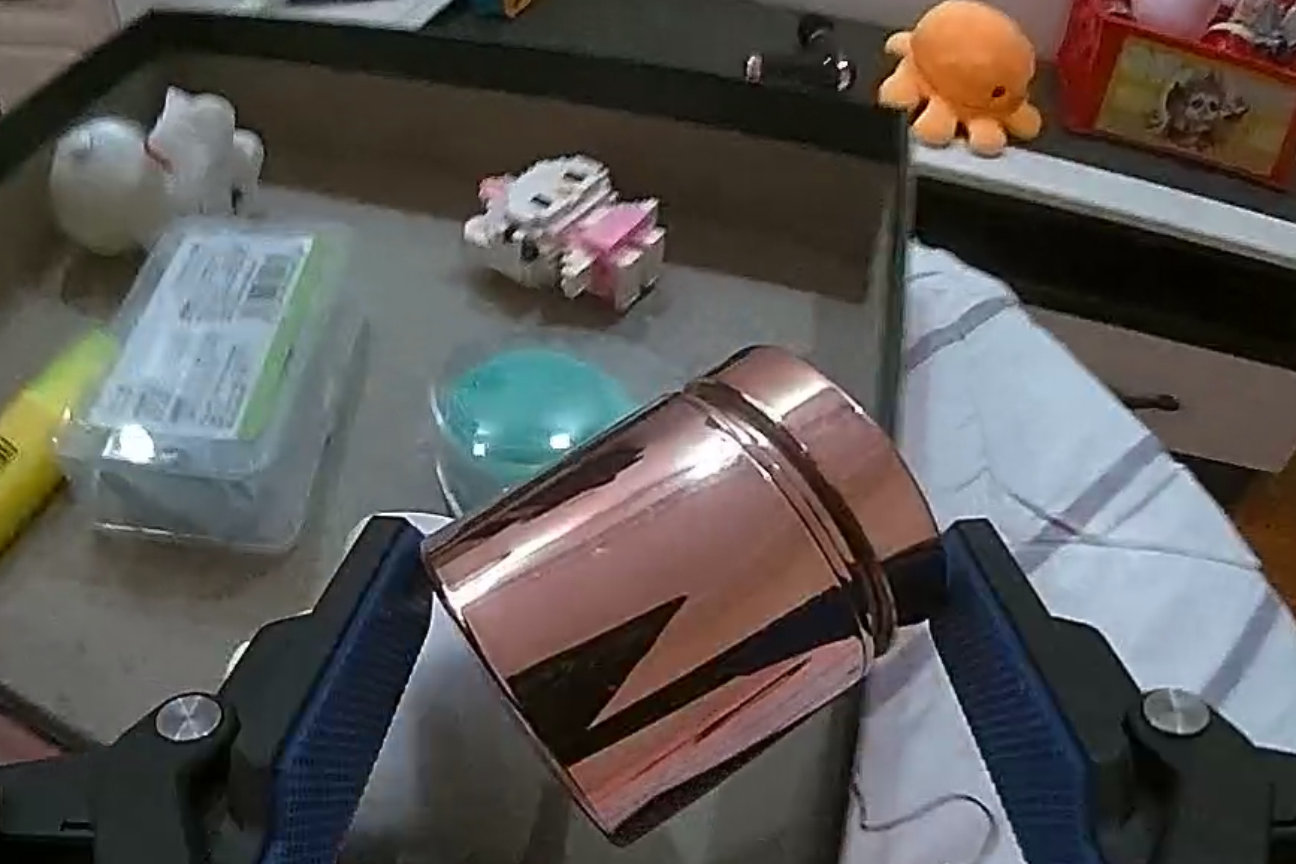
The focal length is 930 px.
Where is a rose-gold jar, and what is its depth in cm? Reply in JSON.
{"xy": [688, 582], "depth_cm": 9.2}
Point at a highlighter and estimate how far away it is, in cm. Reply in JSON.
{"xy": [6, 474], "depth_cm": 18.2}
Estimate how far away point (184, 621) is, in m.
0.177
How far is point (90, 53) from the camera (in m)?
0.269
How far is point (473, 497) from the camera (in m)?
0.196
